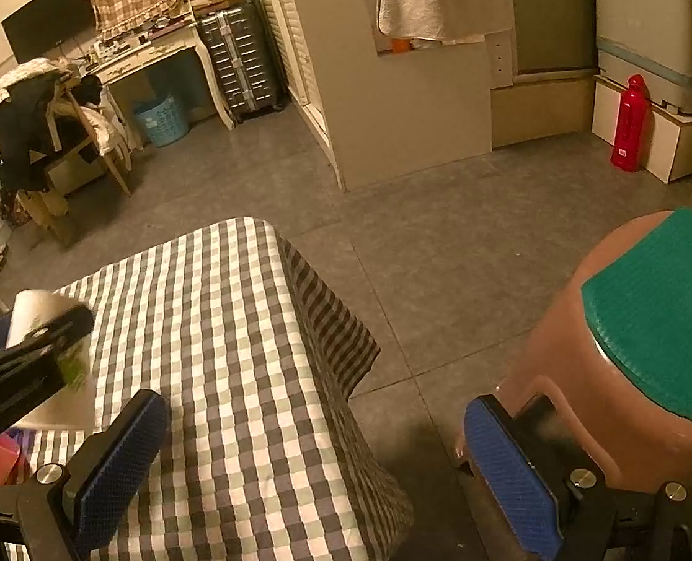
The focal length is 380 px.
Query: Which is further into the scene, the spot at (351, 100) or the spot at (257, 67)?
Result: spot at (257, 67)
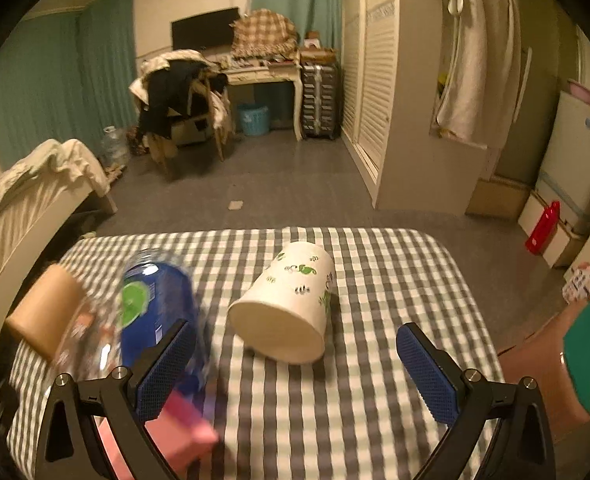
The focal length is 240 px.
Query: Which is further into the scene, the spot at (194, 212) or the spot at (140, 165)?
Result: spot at (140, 165)
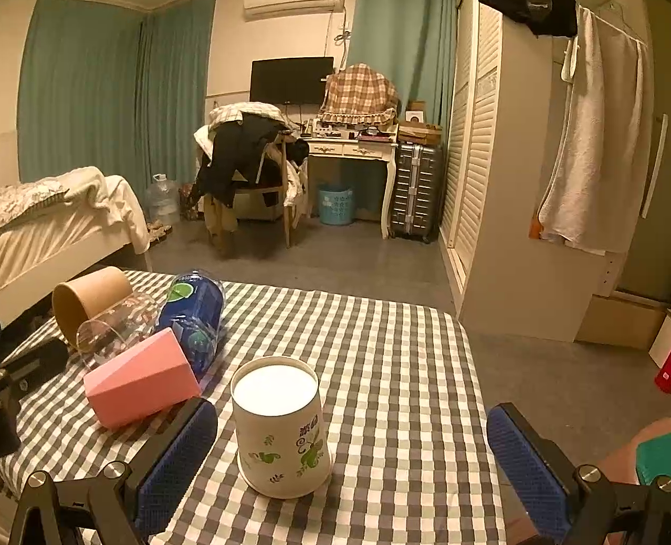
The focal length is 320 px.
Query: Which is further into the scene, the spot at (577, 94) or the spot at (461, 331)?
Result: spot at (577, 94)
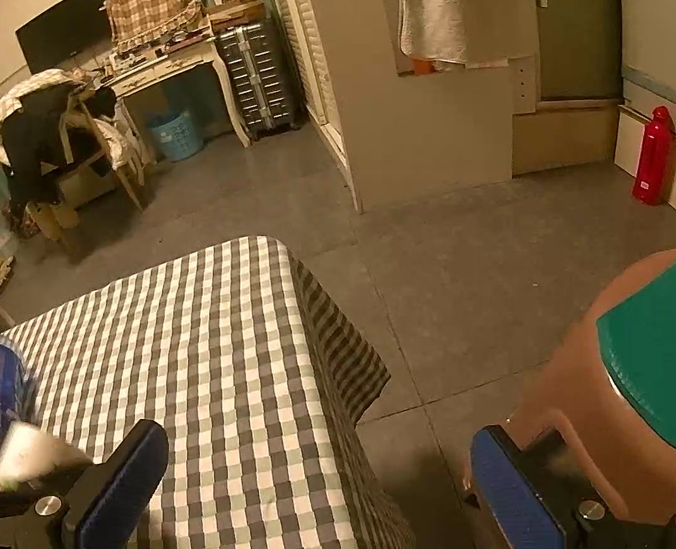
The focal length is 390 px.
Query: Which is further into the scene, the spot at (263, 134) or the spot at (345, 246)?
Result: spot at (263, 134)
